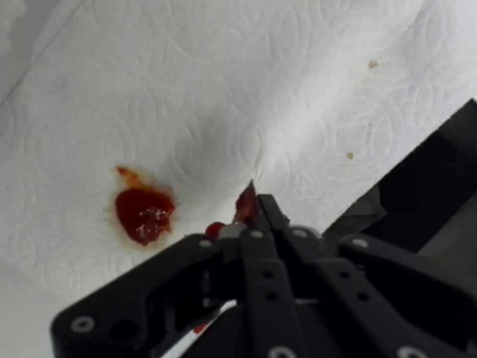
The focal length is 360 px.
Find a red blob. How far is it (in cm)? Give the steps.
Pixel: (144, 217)
Endpoints: (117, 194), (169, 230)
Size in pixels = √((169 − 117)² + (230 − 194)²) = 63 px
Actual size ≈ 3.6 cm
Distance from the camera = focal length × actual size ÷ size in pixels = 360 × 3.6 ÷ 63 = 20.6 cm
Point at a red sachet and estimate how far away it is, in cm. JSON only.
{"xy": [247, 204], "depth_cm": 15.4}
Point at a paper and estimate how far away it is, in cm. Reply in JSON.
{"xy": [226, 75], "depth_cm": 19.0}
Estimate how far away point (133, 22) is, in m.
0.181
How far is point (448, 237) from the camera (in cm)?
29.2
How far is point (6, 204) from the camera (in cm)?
20.4
